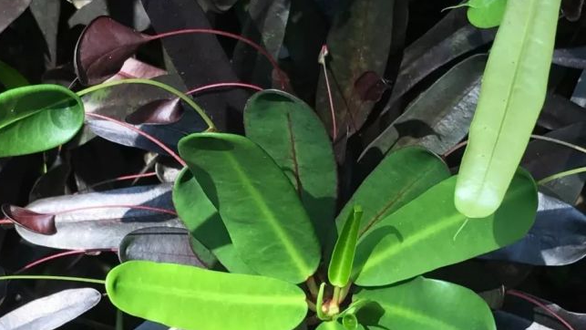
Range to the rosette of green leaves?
0.534 m
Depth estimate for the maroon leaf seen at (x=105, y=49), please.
0.564 m
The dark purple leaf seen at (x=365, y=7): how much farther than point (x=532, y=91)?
0.145 m
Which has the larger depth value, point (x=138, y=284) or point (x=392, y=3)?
point (x=392, y=3)
